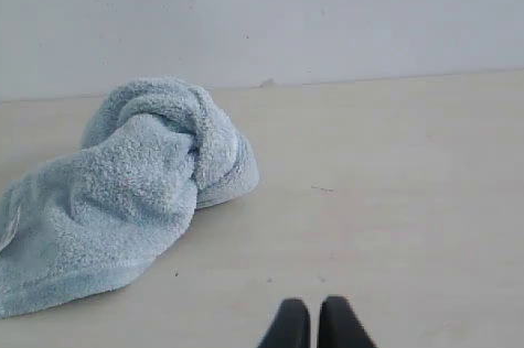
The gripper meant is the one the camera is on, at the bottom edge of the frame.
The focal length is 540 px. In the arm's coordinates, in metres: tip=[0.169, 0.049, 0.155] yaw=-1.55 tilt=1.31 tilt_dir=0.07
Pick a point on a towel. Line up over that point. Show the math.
Towel: pixel (123, 186)
Where the gripper would land: below the image
Gap right in the image: about -0.149 m
Gap up in the image: about 0.228 m
Image right, in the arm's axes = (cos(yaw), sin(yaw)) = (cos(-1.55), sin(-1.55)) = (0.021, -1.000)
Image up, in the arm's axes = (-sin(yaw), cos(yaw)) = (1.000, 0.021)
Move = gap right * image right + gap up * image up = -0.149 * (0.021, -1.000) + 0.228 * (1.000, 0.021) = (0.225, 0.154) m
Goal = tip + move = (0.169, 0.049) + (0.225, 0.154) = (0.394, 0.203) m
Distance to move = sqrt(0.225^2 + 0.154^2) = 0.273 m
Lined up before moving (within 0.02 m)? 0.273 >= 0.02, so no
